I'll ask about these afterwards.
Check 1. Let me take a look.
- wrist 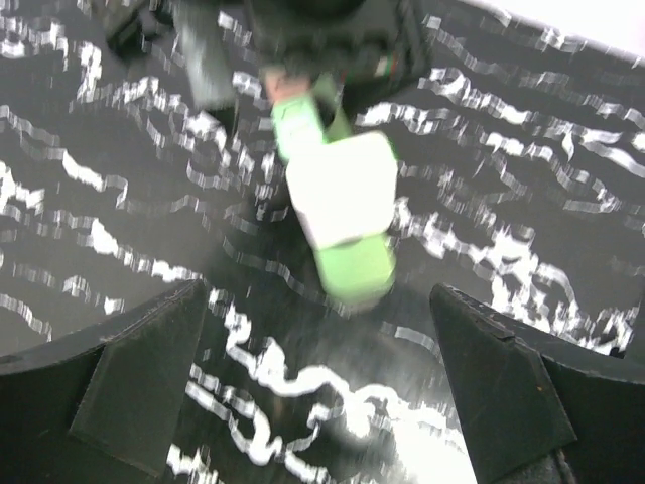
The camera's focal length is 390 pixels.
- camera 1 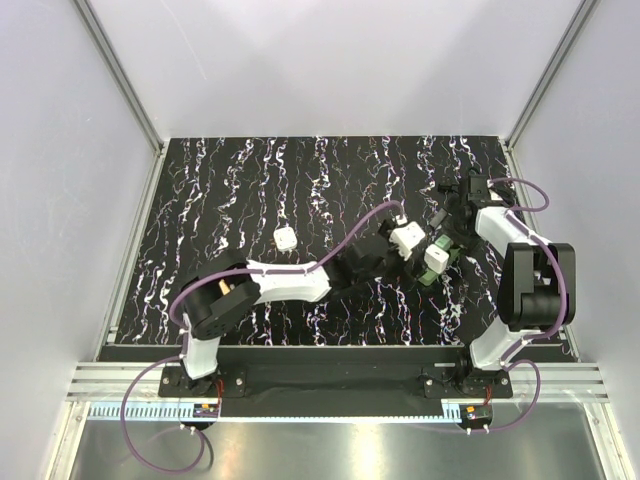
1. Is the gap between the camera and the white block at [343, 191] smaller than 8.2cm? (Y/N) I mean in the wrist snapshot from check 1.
N.
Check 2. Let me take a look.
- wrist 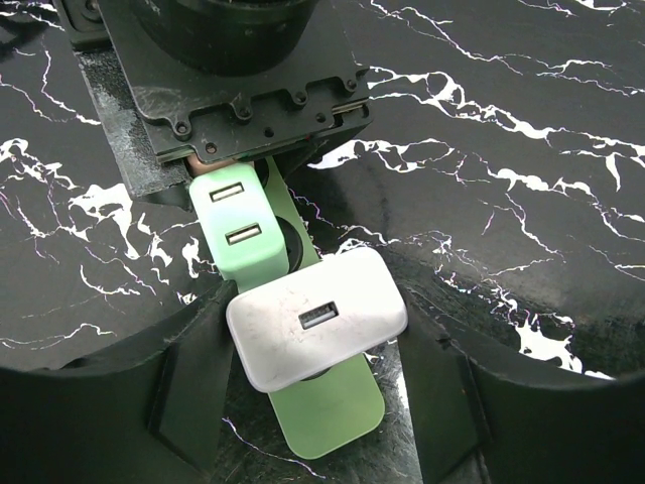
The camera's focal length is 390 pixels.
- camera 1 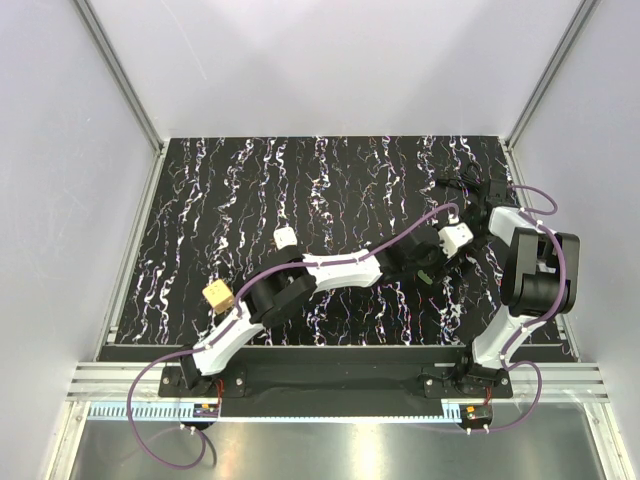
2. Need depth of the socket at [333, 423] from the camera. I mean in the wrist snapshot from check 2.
19.3cm.
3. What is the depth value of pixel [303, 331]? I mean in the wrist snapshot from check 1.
26.2cm.
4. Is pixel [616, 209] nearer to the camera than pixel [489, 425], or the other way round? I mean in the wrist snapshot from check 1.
Pixel [489, 425].
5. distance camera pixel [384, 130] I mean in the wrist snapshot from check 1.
32.6cm.
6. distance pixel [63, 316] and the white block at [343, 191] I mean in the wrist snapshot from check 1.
21.2cm.
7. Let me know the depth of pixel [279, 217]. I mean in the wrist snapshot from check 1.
29.5cm.
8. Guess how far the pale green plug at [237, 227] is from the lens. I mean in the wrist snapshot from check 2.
14.1cm.
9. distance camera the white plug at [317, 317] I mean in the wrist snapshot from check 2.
12.6cm.
